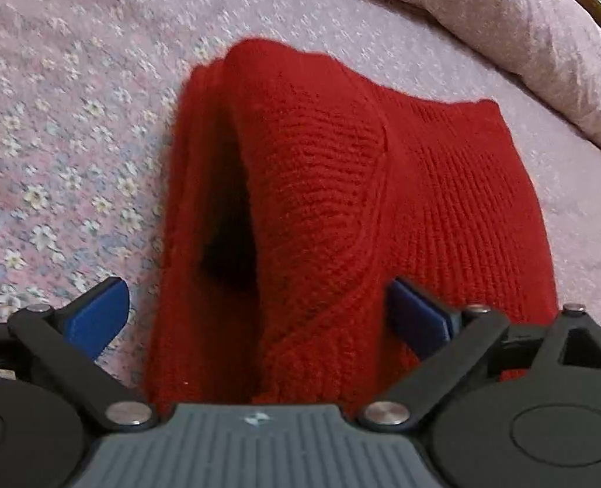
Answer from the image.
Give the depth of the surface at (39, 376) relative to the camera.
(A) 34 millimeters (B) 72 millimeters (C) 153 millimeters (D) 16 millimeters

B

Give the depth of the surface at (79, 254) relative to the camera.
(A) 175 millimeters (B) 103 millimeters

A

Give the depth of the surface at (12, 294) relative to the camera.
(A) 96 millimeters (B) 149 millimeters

B

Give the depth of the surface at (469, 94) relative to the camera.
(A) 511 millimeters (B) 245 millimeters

A

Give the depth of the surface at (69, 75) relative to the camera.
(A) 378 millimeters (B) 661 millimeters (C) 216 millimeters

C

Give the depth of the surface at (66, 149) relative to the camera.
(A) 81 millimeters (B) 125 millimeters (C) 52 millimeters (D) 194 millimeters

D

